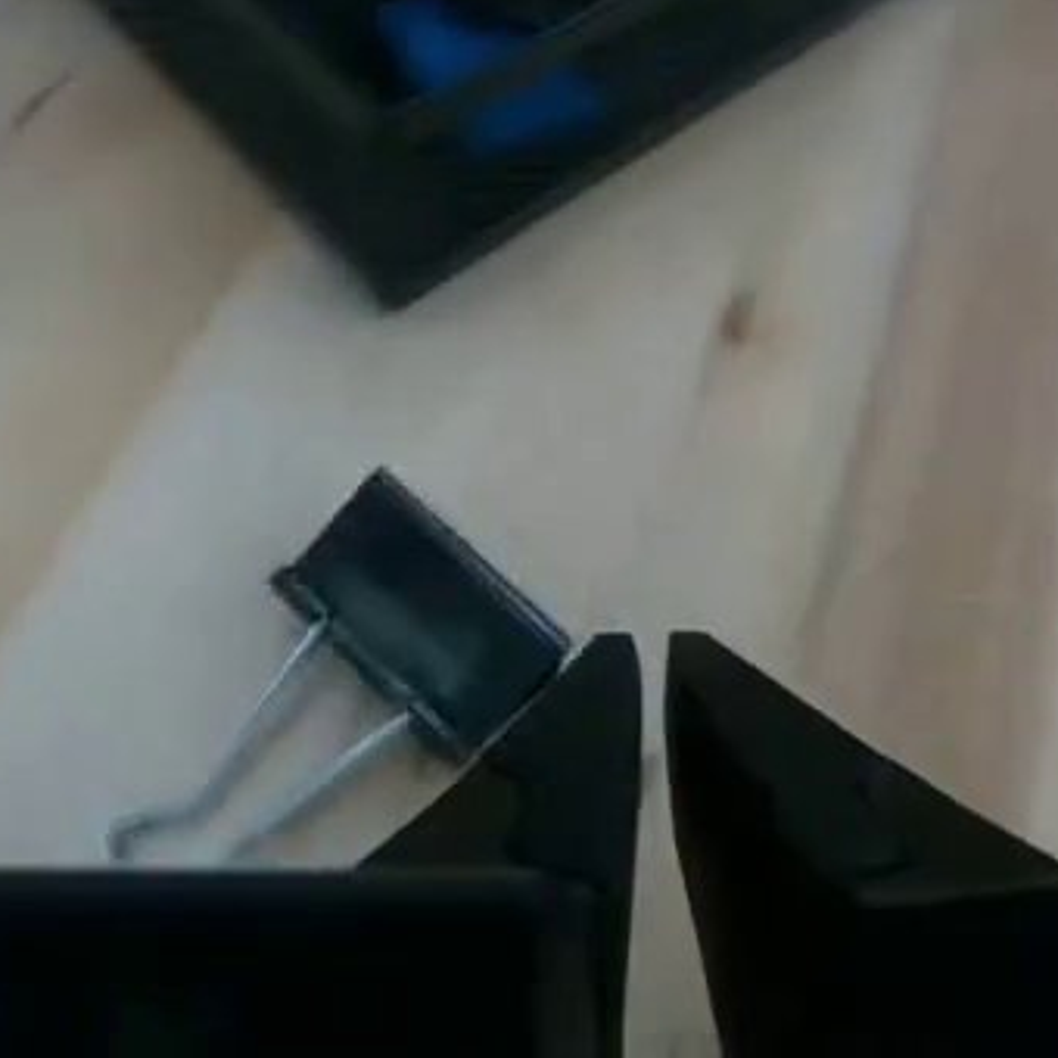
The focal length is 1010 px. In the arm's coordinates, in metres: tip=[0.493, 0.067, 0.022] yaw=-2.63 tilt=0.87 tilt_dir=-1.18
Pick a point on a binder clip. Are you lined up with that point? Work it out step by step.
Binder clip: at (418, 614)
Going straight down, the gripper lands at: (614, 752)
Gap right in the image ≈ -0.027 m
Gap up in the image ≈ 0.015 m
Image right, in the arm's axes = (cos(yaw), sin(yaw)) = (cos(-2.63), sin(-2.63)) = (-0.872, -0.490)
Image up, in the arm's axes = (-sin(yaw), cos(yaw)) = (0.490, -0.872)
Move = gap right × image right + gap up × image up = -0.027 × (-0.872, -0.490) + 0.015 × (0.490, -0.872) = (0.031, 0.000) m
Target = tip + move = (0.493, 0.067) + (0.031, 0.000) = (0.524, 0.067) m
Length of the move = √(0.031² + 0.000²) = 0.031 m
Lined up (within 0.02 m)? 0.031 ≥ 0.02, so no
